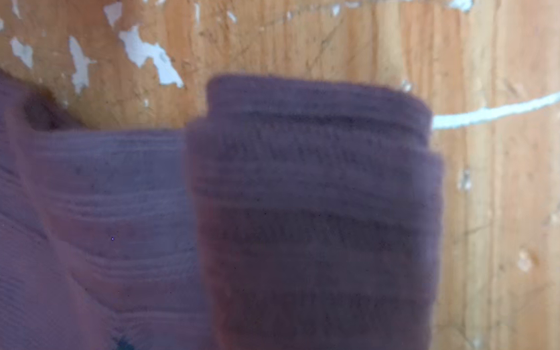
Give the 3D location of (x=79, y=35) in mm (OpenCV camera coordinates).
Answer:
(-54, -36, 133)

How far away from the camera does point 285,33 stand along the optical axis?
10.5 centimetres

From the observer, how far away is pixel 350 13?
3.85 inches

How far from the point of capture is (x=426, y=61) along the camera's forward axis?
0.300ft

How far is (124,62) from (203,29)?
26 mm

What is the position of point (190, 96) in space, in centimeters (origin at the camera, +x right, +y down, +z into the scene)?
(-2.2, -1.9, 11.9)

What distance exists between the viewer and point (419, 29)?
9.2 centimetres

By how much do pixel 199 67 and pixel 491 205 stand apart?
7.6cm

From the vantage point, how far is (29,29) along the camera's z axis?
0.142 m

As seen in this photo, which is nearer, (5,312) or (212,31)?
(212,31)

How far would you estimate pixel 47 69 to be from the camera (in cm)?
14.0

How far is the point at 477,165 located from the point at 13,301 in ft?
0.451

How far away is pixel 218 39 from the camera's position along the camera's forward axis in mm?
114

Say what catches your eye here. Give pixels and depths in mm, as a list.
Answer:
- ribbed purple sock (100,236): 111 mm

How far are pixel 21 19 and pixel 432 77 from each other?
0.121 metres

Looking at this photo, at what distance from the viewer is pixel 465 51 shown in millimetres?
88
